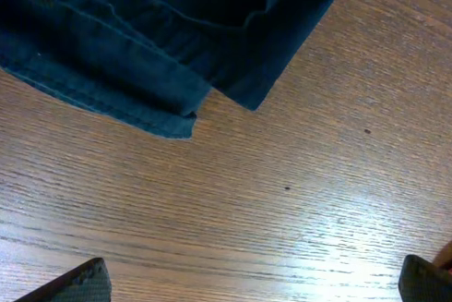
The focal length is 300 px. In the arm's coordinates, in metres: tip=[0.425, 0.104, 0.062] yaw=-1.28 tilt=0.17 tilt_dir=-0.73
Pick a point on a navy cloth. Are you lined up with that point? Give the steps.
Navy cloth: at (146, 46)
Spot straight below the gripper: (237, 182)
Offset right in the picture ≈ -0.032 m
Offset up in the picture ≈ 0.067 m
Picture right, in the arm's axes = (cos(yaw), sin(yaw)) = (cos(-1.28), sin(-1.28)) = (0.287, -0.958)
Picture up, in the arm's axes = (-sin(yaw), cos(yaw)) = (0.958, 0.287)
Move = offset right × picture right + offset up × picture up = -0.032 × (0.287, -0.958) + 0.067 × (0.958, 0.287) = (0.055, 0.050) m
New position = tip + move = (0.425, 0.104) + (0.055, 0.050) = (0.480, 0.154) m
Distance to move = √(0.055² + 0.050²) = 0.074 m
Lined up (within 0.02 m)? 0.074 ≥ 0.02, so no
